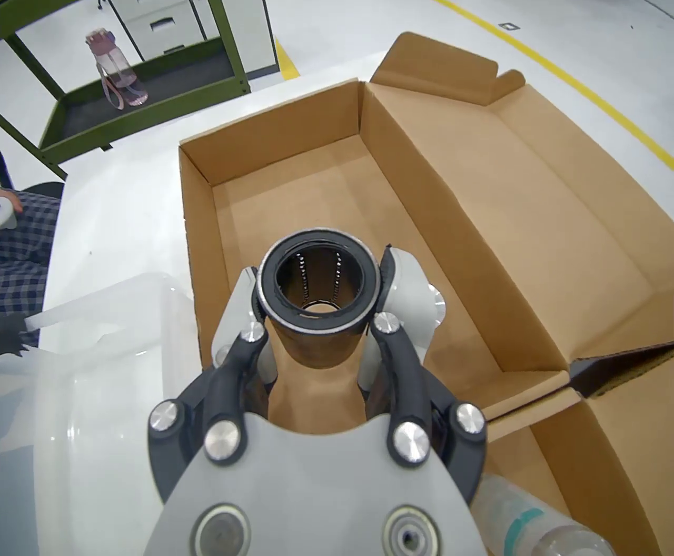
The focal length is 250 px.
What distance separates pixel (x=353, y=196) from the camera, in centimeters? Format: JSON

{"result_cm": 28.3}

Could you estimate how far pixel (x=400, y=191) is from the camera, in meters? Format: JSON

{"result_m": 0.264}

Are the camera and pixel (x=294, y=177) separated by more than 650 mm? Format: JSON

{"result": false}

